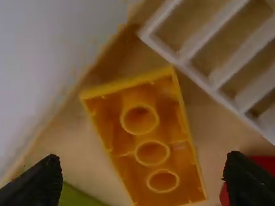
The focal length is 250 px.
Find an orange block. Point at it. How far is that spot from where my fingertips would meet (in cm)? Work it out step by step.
Where the fingertips would meet: pixel (144, 167), depth ≈ 9.5 cm
Orange block: pixel (157, 141), depth ≈ 9.5 cm
Forward = object depth − fingertip depth = 9.5 − 9.5 = 0.0 cm
Right of the fingertips ≈ 0.5 cm
Down from the fingertips ≈ -1.0 cm
Total distance = √(forward² + right² + down²) = √(0.0² + 0.5² + (-1.0)²) = 1.1 cm
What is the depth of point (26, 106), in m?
0.11
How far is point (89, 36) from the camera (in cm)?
9.9
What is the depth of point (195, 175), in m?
0.10
